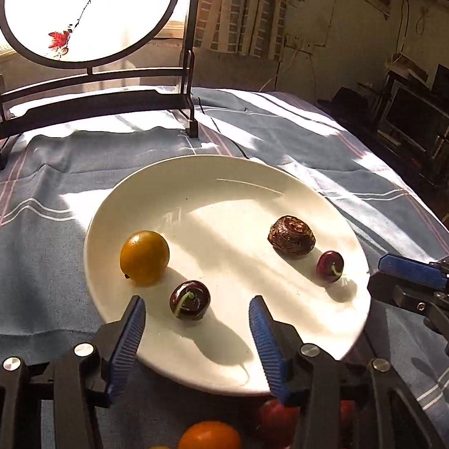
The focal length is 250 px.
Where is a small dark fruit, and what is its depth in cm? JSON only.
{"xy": [191, 299], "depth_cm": 16.3}
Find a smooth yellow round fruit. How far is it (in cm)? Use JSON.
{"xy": [145, 250], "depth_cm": 18.2}
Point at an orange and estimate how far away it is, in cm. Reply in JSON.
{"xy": [209, 447], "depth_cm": 10.2}
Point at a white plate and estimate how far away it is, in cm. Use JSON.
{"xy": [216, 208], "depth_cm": 27.2}
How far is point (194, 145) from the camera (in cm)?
39.2
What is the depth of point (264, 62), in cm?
95.9
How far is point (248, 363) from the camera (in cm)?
16.2
